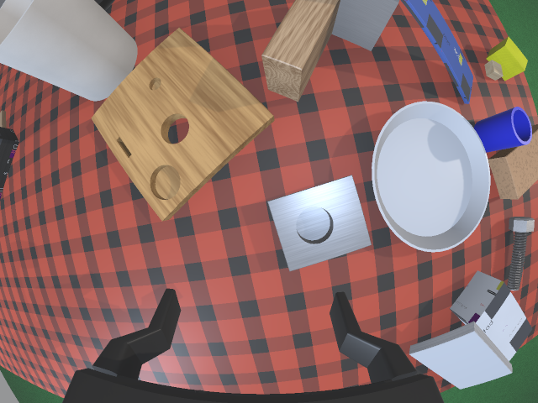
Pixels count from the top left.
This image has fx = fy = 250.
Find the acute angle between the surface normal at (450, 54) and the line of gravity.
34°
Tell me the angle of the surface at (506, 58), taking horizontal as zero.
90°
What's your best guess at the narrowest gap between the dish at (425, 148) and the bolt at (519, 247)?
6.5 cm
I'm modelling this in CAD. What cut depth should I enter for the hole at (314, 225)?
1.7 cm
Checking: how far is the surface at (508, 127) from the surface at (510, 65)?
12.4 cm
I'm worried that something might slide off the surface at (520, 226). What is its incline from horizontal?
60°
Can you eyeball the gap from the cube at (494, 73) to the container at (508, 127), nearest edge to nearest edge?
6.6 cm
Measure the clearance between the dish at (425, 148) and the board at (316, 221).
1.4 cm
